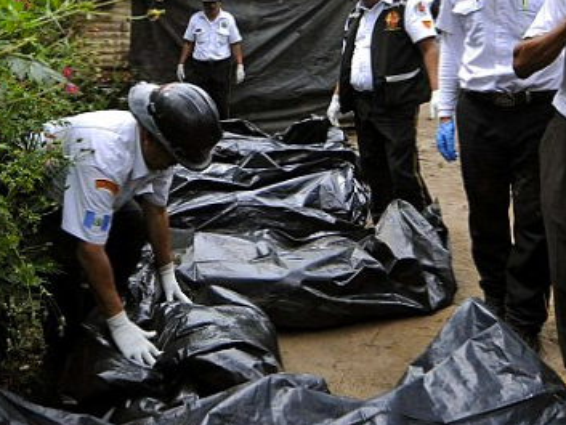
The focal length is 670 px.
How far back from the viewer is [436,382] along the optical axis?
5.75ft

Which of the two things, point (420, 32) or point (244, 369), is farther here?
point (420, 32)

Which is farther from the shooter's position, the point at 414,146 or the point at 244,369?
the point at 414,146

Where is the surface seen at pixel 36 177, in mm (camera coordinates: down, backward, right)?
(-89, -1720, -605)

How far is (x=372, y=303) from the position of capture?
2.97 m

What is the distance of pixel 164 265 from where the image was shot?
104 inches

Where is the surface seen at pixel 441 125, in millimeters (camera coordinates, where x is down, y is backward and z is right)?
(-395, -2971, 725)

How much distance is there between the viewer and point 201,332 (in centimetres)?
217

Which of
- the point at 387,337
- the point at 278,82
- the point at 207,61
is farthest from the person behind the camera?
the point at 278,82

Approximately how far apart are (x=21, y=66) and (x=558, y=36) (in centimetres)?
136

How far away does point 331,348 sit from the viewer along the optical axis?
2.82 meters

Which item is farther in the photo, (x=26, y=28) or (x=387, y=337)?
(x=387, y=337)

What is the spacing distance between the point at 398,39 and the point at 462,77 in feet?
3.64

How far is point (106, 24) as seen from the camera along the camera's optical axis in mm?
7171

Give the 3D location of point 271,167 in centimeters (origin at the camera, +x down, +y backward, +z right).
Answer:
(-30, -440, -7)

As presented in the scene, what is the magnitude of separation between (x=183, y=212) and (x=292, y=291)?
1.05 meters

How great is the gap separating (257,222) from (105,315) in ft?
4.92

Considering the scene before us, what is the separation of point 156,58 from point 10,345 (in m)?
5.80

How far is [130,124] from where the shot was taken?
2.25 metres

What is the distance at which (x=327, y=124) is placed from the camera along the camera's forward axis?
5.12 metres

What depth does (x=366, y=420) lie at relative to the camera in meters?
1.58

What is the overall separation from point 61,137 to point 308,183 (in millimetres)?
2161

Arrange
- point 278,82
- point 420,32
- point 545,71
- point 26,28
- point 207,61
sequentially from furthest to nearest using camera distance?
point 278,82, point 207,61, point 420,32, point 545,71, point 26,28
